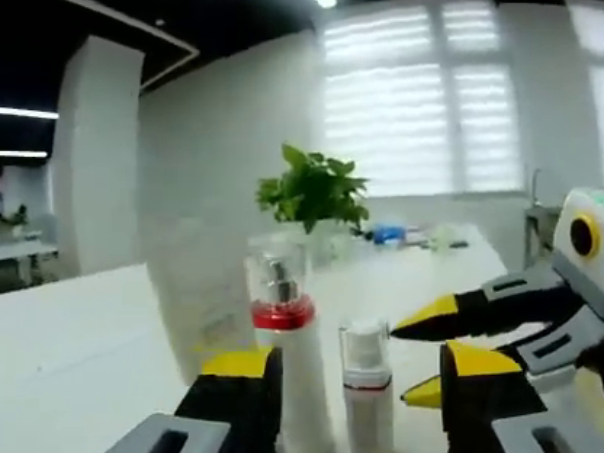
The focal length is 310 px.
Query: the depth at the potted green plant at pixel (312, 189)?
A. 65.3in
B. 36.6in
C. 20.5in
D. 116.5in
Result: B.
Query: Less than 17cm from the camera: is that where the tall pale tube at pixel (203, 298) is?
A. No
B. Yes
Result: B.
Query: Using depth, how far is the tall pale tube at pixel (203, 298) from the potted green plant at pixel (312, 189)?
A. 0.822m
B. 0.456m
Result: A.
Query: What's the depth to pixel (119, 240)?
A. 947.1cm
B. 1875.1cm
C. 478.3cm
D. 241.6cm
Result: D.
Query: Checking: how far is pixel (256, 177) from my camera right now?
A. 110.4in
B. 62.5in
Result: A.
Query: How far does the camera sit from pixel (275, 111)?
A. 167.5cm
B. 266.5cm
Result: B.
